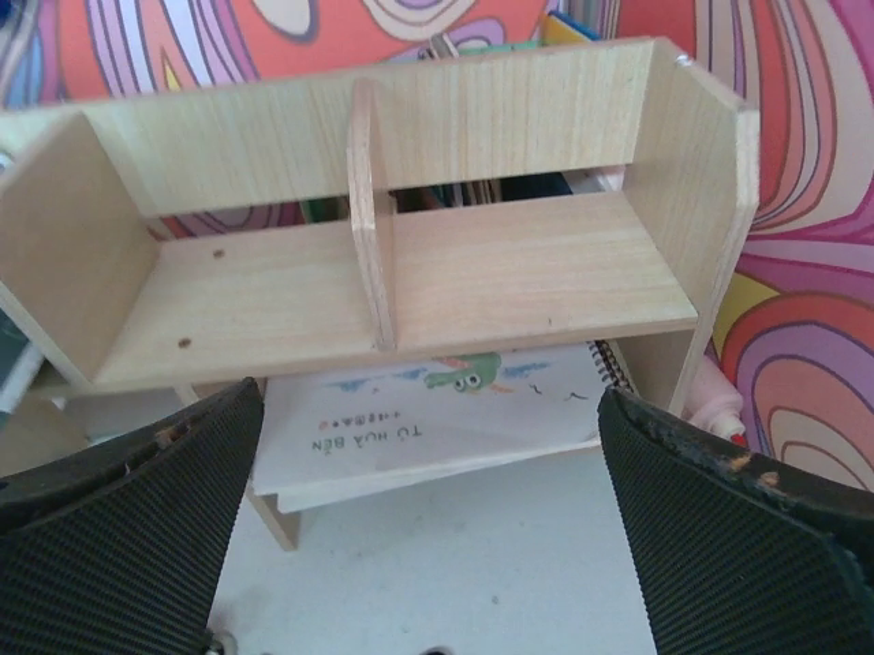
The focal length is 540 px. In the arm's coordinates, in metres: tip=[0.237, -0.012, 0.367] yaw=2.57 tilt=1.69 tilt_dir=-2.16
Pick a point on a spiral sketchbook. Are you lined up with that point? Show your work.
Spiral sketchbook: pixel (369, 430)
Spot straight below the gripper: (458, 574)
Error right in the picture ~ -0.072 m
Error up in the picture ~ 0.156 m
Picture right, in the arm's axes = (cos(yaw), sin(yaw)) = (cos(2.57), sin(2.57)) = (-0.841, 0.541)
Picture up, in the arm's axes = (-sin(yaw), cos(yaw)) = (-0.541, -0.841)
Move = error right * picture right + error up * picture up = -0.072 * (-0.841, 0.541) + 0.156 * (-0.541, -0.841) = (-0.024, -0.170) m
Target = tip + move = (0.237, -0.012) + (-0.024, -0.170) = (0.213, -0.182) m
Length of the move = sqrt((-0.024)**2 + (-0.170)**2) = 0.172 m
Lined up (within 0.02 m)? 0.172 >= 0.02, so no
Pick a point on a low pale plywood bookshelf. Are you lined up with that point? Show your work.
Low pale plywood bookshelf: pixel (129, 313)
Spot straight below the gripper: (458, 574)
Error right in the picture ~ -0.220 m
Error up in the picture ~ 0.178 m
Picture right, in the arm's axes = (cos(yaw), sin(yaw)) = (cos(2.57), sin(2.57)) = (-0.841, 0.541)
Picture up, in the arm's axes = (-sin(yaw), cos(yaw)) = (-0.541, -0.841)
Move = error right * picture right + error up * picture up = -0.220 * (-0.841, 0.541) + 0.178 * (-0.541, -0.841) = (0.089, -0.269) m
Target = tip + move = (0.237, -0.012) + (0.089, -0.269) = (0.326, -0.281) m
Length of the move = sqrt(0.089**2 + (-0.269)**2) = 0.283 m
Lined up (within 0.02 m)? 0.283 >= 0.02, so no
